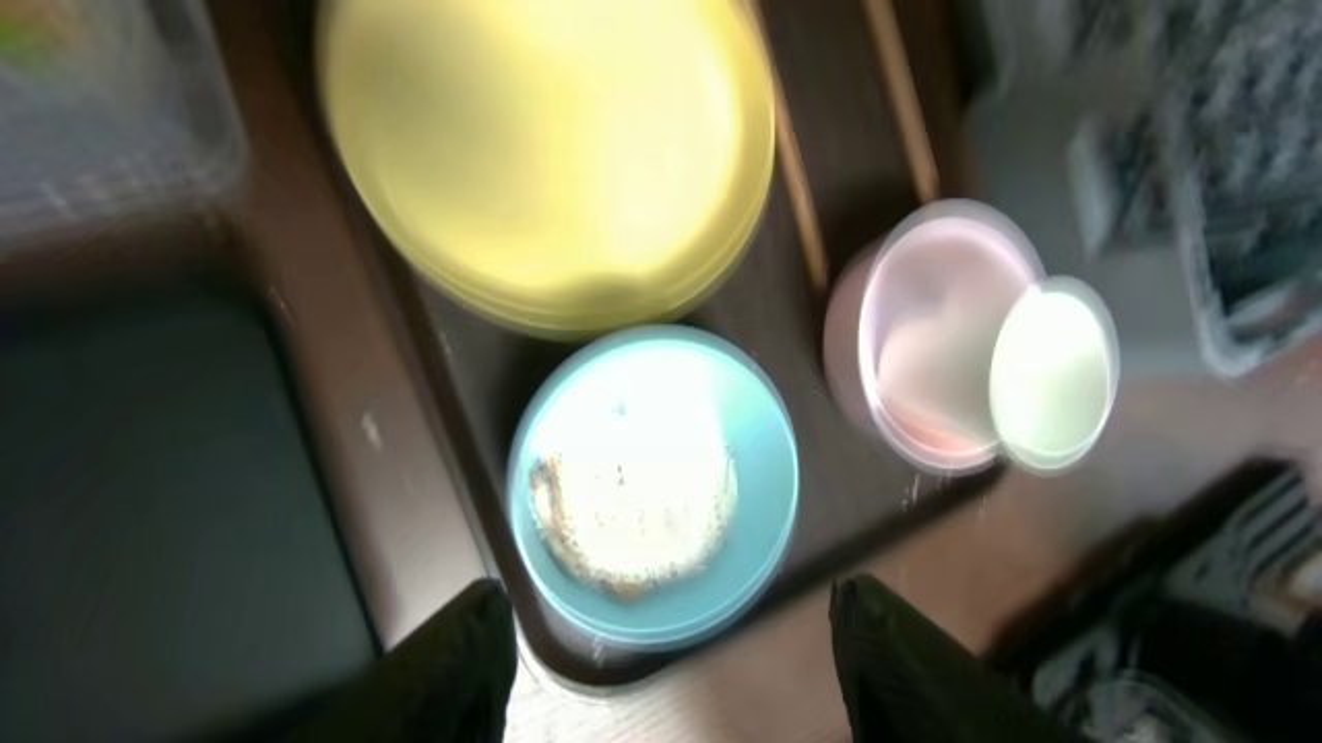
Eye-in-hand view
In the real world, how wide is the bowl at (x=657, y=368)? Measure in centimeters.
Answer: 12.3
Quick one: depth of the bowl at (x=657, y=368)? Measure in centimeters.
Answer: 29.1
